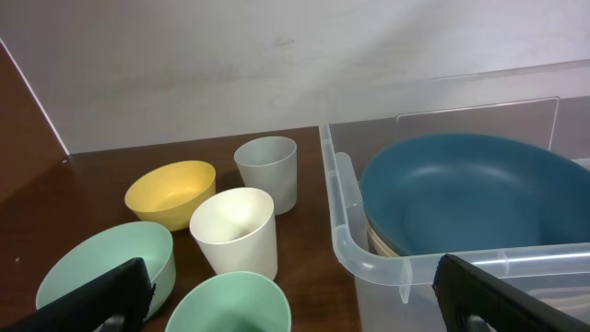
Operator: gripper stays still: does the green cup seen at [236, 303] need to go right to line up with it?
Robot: Yes.
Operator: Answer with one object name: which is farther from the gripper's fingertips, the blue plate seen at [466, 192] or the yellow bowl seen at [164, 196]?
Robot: The yellow bowl.
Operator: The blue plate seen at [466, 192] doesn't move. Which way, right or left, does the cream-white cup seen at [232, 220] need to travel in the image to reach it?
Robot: Right.
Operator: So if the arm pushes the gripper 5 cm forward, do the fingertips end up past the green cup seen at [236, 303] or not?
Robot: No.
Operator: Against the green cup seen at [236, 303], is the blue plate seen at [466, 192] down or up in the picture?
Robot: Up.
